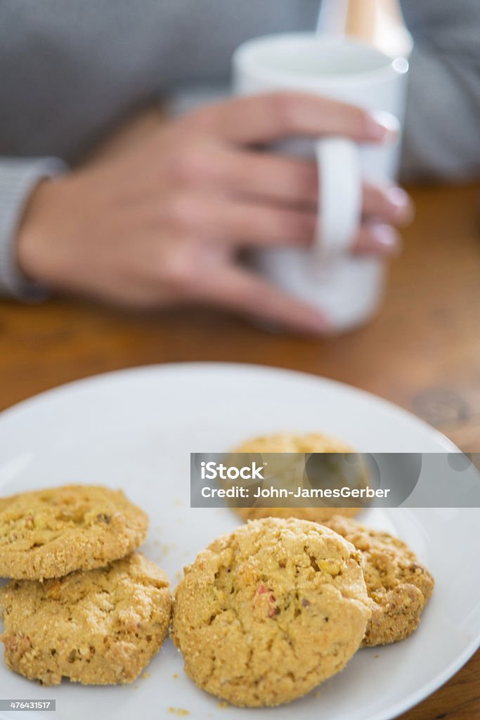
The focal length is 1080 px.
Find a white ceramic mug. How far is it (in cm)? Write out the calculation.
Pixel: (334, 165)
Edges: (320, 35), (341, 329)
Size in pixels = √((341 - 320)² + (329 - 35)²) = 295 px
Actual size ≈ 13.3 cm
Depth = focal length × actual size / size in pixels = 1080 × 13.3 / 295 = 48.7 cm
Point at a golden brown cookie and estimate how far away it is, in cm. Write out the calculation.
Pixel: (270, 611)
Edges: (186, 670), (356, 550)
Size in pixels = √((356 - 186)² + (670 - 550)²) = 208 px
Actual size ≈ 6.5 cm
Depth = focal length × actual size / size in pixels = 1080 × 6.5 / 208 = 33.8 cm
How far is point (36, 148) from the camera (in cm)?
64.5
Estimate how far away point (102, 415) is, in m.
0.440
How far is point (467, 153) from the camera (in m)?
0.638
